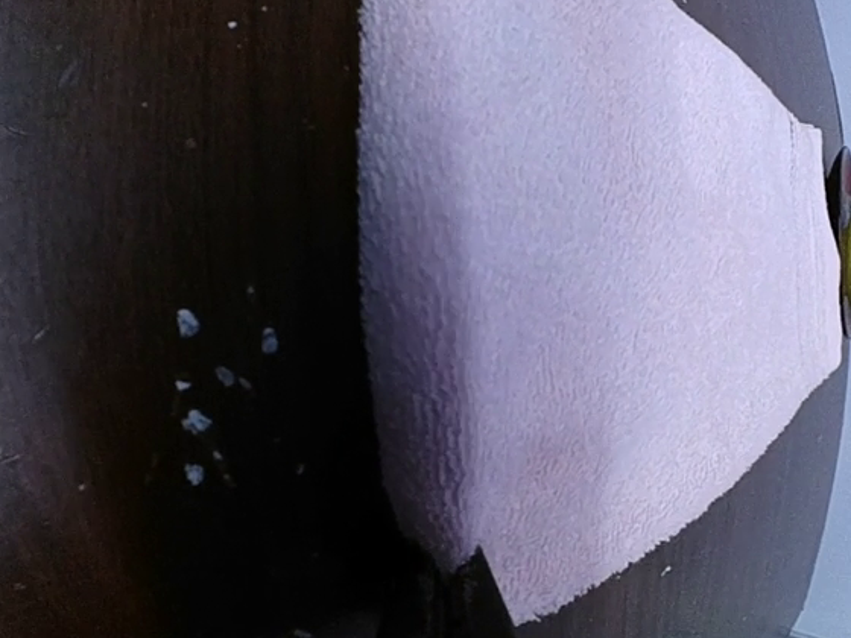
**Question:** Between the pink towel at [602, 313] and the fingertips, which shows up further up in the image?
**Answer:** the pink towel at [602, 313]

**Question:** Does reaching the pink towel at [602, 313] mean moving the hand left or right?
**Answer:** right

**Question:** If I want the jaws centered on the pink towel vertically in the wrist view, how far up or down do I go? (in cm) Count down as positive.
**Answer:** -3.9

